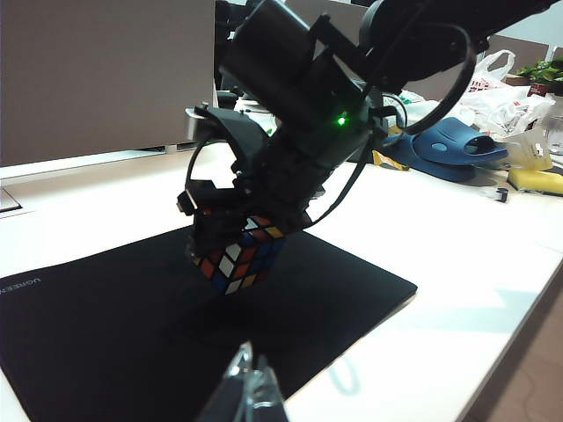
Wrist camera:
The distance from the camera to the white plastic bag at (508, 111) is 97.8 cm.
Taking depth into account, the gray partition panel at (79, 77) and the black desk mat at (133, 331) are 49.7 cm apart.
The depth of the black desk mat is 34.5 cm.
